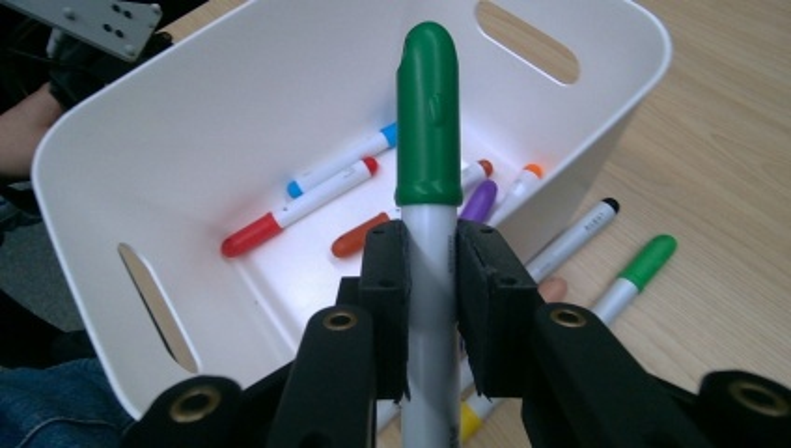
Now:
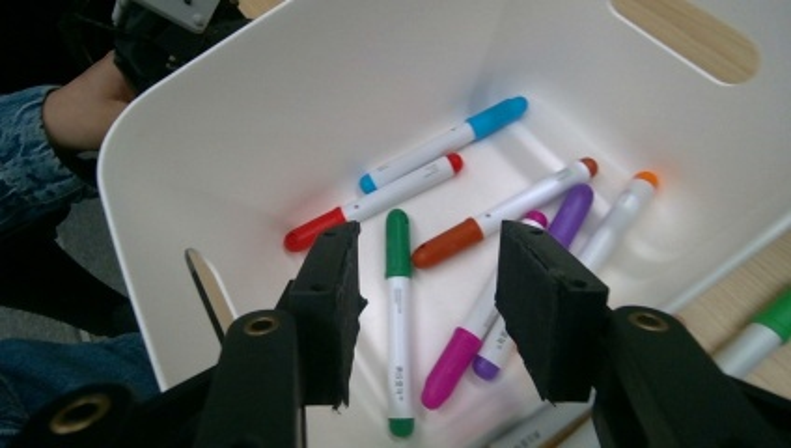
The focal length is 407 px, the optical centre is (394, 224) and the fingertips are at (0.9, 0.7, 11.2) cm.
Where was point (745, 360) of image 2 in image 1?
[612, 309]
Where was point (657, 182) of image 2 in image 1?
[540, 171]
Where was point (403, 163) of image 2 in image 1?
[325, 169]
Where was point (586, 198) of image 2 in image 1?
[490, 192]
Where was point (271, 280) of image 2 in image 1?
[210, 287]
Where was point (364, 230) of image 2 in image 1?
[294, 230]
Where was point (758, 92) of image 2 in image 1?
[585, 89]
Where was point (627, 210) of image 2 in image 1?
[517, 196]
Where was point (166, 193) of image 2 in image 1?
[102, 199]
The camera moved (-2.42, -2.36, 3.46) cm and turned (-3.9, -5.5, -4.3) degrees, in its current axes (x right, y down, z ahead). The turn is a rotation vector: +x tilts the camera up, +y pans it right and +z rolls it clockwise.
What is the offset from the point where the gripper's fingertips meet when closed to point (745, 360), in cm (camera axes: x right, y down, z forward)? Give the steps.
In image 1: (612, 309)
Lens distortion: small
Without the rotation = (612, 309) rotated by (3.9, 5.5, 4.3) degrees = (655, 303)
Shift in x = 655 − 745 = -90 px
Pixels from centre = 655 − 394 = 261 px
Depth = (focal length × move right − pixels from centre × move ahead) ÷ shift = (407 × (-2.42) − 261 × 3.46) ÷ (-90) = (-984.94 − 903.06) ÷ (-90) = -1888 ÷ (-90) = 21.0 cm
Right of the camera ≈ 18.3 cm
Down from the camera ≈ 7.1 cm
From the fingertips = (right, down, depth) − fingertips = (18.3, 7.1, 21.0) − (0.9, 0.7, 11.2) = (17.4, 6.4, 9.8) cm
If I closed now, would that point be between the fingertips? no
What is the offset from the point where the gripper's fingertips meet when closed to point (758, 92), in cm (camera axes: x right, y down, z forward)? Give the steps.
In image 1: (585, 89)
Lens distortion: small
Without the rotation = (585, 89) rotated by (3.9, 5.5, 4.3) degrees = (652, 67)
Shift in x = 652 − 758 = -106 px
Pixels from centre = 652 − 394 = 258 px
Depth = (focal length × move right − pixels from centre × move ahead) ÷ shift = (407 × (-2.42) − 258 × 3.46) ÷ (-106) = (-984.94 − 892.68) ÷ (-106) = -1877.62 ÷ (-106) = 17.7 cm
Right of the camera ≈ 16.0 cm
Down from the camera ≈ -5.8 cm
From the fingertips = (right, down, depth) − fingertips = (16.0, -5.8, 17.7) − (0.9, 0.7, 11.2) = (15.1, -6.5, 6.5) cm
If I closed now, would that point be between the fingertips? no
